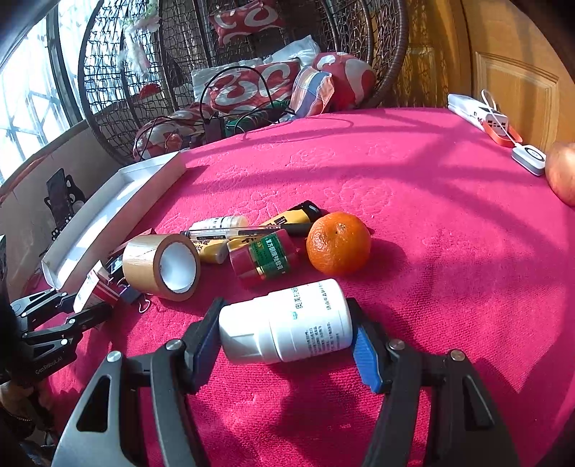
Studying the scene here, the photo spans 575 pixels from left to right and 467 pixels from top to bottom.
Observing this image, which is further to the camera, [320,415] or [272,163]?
[272,163]

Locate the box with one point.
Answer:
(91,287)

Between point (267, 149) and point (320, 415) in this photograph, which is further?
point (267, 149)

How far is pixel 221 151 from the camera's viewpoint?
1.231ft

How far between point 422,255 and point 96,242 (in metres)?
0.34

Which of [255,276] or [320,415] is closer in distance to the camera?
[320,415]

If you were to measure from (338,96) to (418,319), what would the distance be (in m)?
0.41

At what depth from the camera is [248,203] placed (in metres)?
0.23

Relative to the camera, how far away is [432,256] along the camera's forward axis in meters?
0.13

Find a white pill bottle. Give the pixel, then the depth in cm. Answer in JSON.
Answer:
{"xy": [291, 321], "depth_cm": 9.0}

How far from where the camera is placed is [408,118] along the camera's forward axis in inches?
12.05

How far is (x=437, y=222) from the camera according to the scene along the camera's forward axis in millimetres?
146

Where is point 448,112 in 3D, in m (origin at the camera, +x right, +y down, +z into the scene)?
(0.339, -0.270, 0.307)

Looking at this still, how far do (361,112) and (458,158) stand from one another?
0.761 feet

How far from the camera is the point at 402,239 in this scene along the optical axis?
0.15m

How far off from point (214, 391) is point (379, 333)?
0.10 metres

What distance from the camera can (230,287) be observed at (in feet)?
0.52

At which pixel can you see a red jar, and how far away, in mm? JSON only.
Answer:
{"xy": [266, 257], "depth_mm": 135}

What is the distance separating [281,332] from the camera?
0.09 metres

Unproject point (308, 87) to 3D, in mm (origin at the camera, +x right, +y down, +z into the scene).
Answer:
(53, -350, 407)
